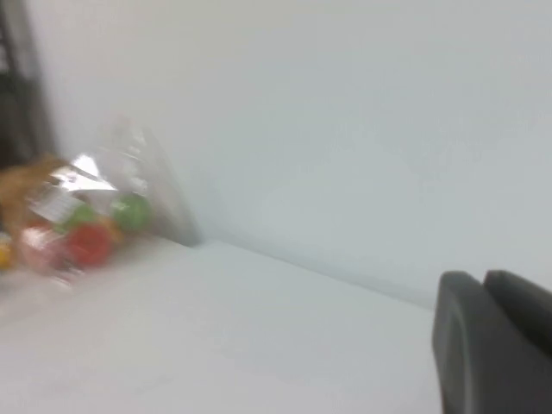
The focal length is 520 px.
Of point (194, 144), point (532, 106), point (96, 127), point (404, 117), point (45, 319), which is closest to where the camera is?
point (532, 106)

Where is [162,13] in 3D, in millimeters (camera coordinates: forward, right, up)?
(715, -145, 272)

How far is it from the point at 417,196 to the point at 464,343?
17.90 inches

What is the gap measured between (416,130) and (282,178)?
19.6 cm

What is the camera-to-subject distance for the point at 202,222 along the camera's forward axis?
801 mm

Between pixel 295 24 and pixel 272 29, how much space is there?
34 mm

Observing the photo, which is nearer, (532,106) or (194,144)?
(532,106)

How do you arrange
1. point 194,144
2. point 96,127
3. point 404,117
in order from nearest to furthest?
1. point 404,117
2. point 194,144
3. point 96,127

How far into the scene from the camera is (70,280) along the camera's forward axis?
0.73m

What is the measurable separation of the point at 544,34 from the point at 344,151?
0.22 metres

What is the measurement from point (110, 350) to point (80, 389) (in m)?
0.06

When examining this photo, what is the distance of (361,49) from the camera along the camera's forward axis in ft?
1.71

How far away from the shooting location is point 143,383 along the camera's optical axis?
1.591 feet

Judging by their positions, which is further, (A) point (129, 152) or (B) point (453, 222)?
(A) point (129, 152)

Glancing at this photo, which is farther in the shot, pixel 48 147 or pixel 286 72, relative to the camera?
pixel 48 147

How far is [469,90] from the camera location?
46.0 centimetres

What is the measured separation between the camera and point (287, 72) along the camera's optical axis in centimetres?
59.4

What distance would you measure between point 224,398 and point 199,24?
46.1 cm

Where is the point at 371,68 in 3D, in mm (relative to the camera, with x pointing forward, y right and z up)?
(519, 101, 143)

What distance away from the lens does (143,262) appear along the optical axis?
0.78 metres

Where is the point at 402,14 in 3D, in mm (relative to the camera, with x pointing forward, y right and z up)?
(481, 122, 182)

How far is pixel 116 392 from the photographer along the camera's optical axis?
0.47 m

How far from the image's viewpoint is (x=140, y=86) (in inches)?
31.67
